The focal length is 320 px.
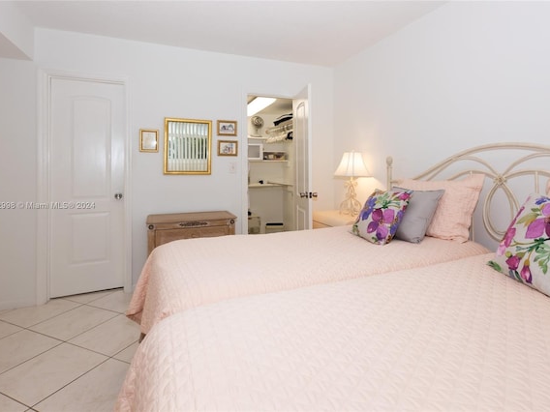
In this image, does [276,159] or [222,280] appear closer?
[222,280]

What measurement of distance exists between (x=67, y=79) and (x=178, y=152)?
3.83 ft

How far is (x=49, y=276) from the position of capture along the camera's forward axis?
3061 millimetres

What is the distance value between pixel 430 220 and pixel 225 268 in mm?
1354

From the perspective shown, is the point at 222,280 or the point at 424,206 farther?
the point at 424,206

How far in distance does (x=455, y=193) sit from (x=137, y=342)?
237cm

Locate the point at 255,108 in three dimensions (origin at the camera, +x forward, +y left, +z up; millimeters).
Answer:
(5609, 341, 1691)

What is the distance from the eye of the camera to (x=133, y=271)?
3281 millimetres

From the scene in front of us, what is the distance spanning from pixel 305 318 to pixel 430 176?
206 centimetres

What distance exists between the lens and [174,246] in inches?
76.7

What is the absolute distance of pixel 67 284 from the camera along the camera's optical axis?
124 inches

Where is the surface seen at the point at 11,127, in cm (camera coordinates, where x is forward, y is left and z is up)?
(280, 226, 68)

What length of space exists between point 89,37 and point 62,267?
2.19m

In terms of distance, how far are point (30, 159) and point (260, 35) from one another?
2354 millimetres

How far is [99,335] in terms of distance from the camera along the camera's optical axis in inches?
93.7

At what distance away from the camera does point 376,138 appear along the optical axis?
10.6 ft

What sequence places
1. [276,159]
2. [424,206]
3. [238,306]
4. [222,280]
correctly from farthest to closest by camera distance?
1. [276,159]
2. [424,206]
3. [222,280]
4. [238,306]

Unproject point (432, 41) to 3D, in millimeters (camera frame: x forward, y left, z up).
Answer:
(2559, -1262, 1322)

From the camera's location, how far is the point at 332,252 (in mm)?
1778

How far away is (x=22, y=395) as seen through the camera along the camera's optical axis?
175 centimetres

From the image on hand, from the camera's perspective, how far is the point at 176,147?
3.39m

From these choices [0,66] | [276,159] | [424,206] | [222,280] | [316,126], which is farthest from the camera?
[276,159]
